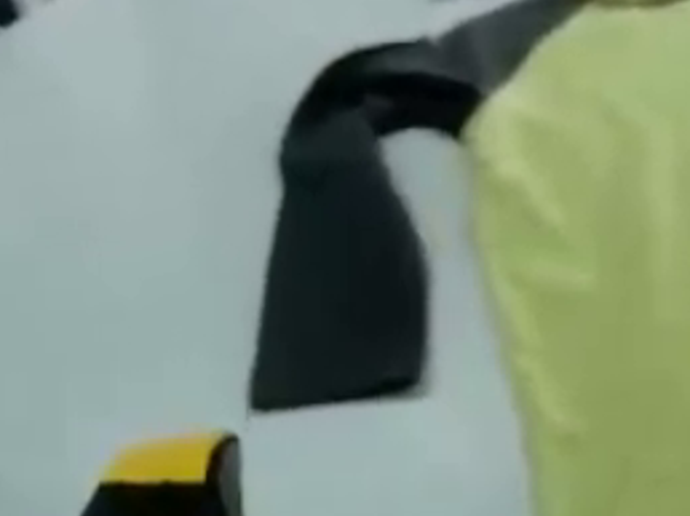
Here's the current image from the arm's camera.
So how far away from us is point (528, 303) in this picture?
Looks like 24.4 cm.
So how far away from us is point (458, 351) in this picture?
Looks like 24.3 cm.
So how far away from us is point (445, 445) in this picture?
Looks like 21.9 cm.
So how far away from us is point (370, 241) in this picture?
Looks like 29.4 cm.
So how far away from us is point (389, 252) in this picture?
Looks like 28.6 cm.
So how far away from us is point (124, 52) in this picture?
Looks like 61.7 cm.
